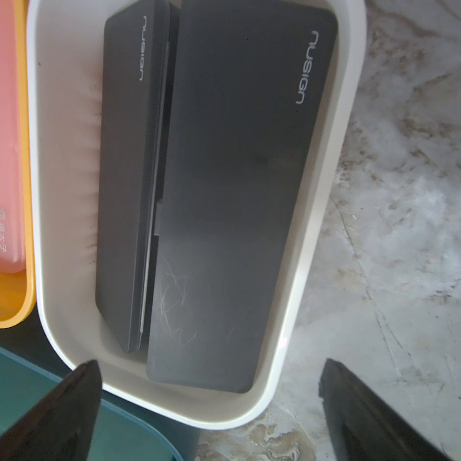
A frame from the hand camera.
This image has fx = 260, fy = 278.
finger alignment to the white plastic tub at [65, 23]	83 millimeters left; 119 millimeters up.
fingertip distance (the black case at [249, 87])	114 millimeters.
TCP to the dark teal plastic tub at [31, 352] along tool axis	76 millimeters.
TCP advance needed to reach the white plastic tub at [65, 23]	112 millimeters.
the dark teal plastic tub at [31, 352] left or right of hand	Left.
